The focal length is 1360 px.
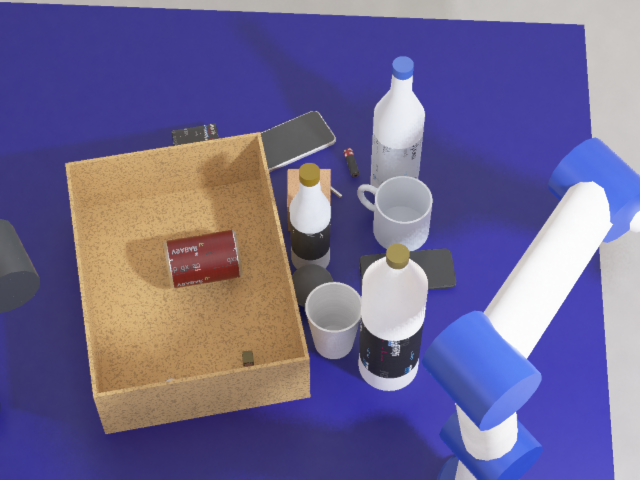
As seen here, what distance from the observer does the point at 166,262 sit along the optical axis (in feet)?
6.651

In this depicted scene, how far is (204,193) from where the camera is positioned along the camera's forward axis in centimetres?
217.5

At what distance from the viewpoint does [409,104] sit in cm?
198.5

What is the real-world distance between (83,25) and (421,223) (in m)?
0.731

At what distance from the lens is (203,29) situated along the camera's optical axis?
236.3cm

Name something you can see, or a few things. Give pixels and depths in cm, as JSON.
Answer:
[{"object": "can", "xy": [203, 259], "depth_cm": 202.8}, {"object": "battery", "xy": [351, 163], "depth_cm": 219.2}]

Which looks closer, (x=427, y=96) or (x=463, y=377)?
(x=463, y=377)

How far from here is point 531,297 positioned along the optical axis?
5.036 ft

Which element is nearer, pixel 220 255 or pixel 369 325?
pixel 369 325

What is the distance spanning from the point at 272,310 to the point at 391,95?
371 mm

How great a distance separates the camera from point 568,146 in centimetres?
222.7

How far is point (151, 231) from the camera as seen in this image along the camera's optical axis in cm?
213.6

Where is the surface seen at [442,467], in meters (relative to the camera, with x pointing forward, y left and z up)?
(1.892, -0.170, -0.316)

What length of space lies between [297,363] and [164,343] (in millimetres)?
247

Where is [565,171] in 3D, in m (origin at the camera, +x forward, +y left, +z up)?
(1.684, -0.304, 0.085)

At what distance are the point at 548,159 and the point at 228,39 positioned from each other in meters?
0.589

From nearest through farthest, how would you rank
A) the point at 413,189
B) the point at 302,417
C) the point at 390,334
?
the point at 390,334 → the point at 302,417 → the point at 413,189

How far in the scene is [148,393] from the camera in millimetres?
1875
